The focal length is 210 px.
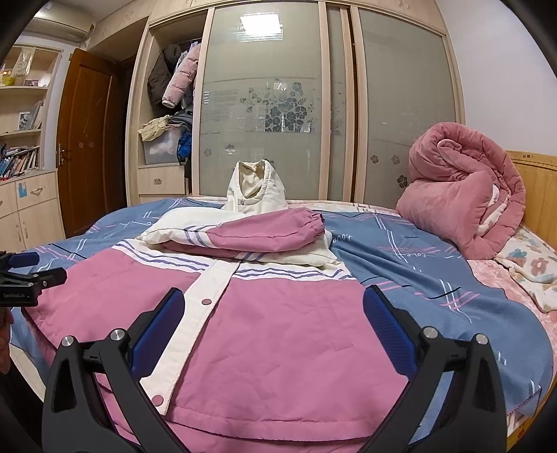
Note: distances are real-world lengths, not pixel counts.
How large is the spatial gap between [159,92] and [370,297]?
172.7 centimetres

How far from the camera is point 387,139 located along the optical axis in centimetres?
108.5

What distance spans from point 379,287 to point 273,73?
125.2cm

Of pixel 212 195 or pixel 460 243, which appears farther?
pixel 212 195

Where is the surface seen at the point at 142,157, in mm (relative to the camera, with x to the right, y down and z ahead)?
(-1008, -530, 1342)

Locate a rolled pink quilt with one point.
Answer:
(462, 195)

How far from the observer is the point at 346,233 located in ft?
2.162

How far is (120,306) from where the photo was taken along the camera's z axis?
22.9 centimetres

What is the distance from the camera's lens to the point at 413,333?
6.4 cm

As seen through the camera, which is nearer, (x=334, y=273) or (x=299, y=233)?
(x=334, y=273)

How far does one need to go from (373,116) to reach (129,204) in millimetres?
1754

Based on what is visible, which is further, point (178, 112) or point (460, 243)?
point (178, 112)

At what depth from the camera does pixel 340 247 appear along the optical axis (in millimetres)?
568

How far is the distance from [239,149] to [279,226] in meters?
0.872

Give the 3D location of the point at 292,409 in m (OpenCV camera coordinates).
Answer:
(0.014, 0.158, 0.136)

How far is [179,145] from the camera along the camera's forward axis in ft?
4.025

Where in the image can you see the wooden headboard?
(535, 195)

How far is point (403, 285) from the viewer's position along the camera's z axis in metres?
0.343

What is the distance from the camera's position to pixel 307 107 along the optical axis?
1.088 m
